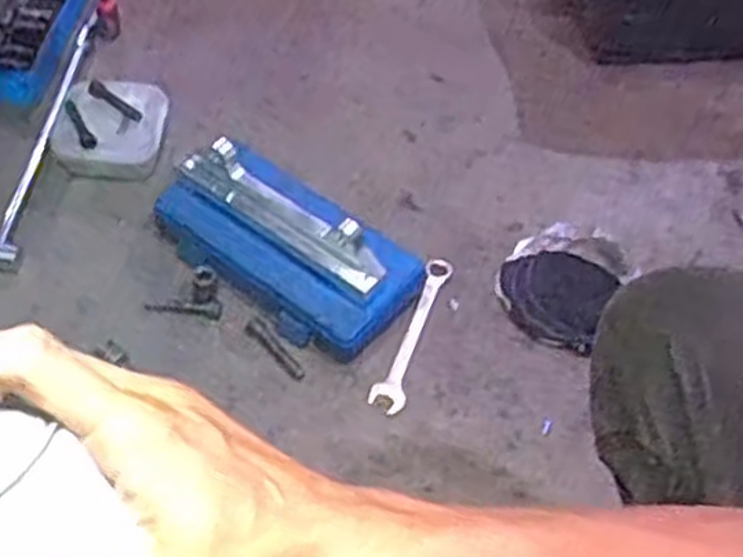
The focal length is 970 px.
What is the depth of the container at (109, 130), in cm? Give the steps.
Opposite edges: (54, 131), (166, 131)
Actual size ≈ 12.3 cm
Size in pixels = 166 - 54 = 112 px
Distance from the camera = focal length * actual size / size in pixels = 970 * 12.3 / 112 = 106.5 cm
